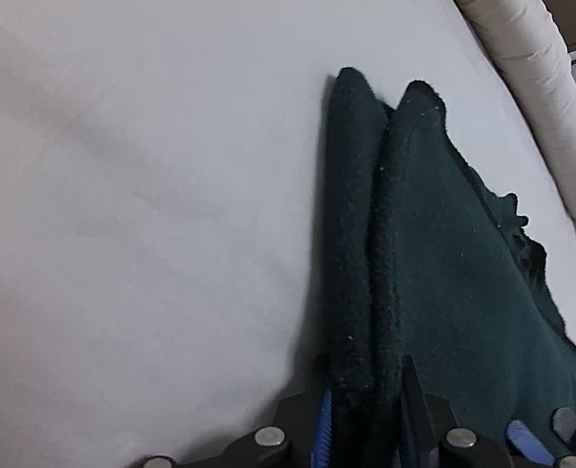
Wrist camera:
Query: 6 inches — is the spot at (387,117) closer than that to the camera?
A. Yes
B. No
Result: B
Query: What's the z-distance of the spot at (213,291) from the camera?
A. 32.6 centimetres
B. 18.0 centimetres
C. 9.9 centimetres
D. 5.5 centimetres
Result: C
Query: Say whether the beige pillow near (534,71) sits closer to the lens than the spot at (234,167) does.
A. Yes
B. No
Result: B
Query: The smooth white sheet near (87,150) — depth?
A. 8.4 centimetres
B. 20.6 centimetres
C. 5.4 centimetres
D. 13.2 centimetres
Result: A
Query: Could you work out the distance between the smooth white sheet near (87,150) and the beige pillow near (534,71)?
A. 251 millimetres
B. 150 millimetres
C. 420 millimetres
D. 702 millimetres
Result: D
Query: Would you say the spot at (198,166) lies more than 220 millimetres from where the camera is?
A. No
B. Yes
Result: A
